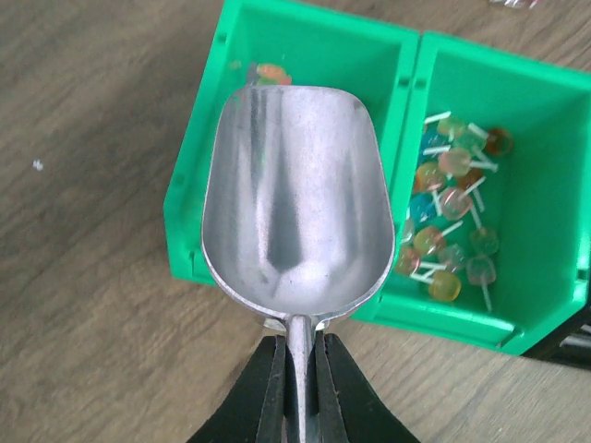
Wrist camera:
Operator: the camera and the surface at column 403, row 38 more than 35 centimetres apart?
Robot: No
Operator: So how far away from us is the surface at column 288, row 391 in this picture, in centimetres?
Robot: ~7.9 centimetres
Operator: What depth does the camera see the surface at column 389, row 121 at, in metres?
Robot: ~0.210 metres
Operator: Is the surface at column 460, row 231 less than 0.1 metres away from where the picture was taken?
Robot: No
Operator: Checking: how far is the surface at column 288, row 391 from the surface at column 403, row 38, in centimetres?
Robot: ~21.4 centimetres
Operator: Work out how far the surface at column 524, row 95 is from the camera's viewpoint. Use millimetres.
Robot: ~237 millimetres
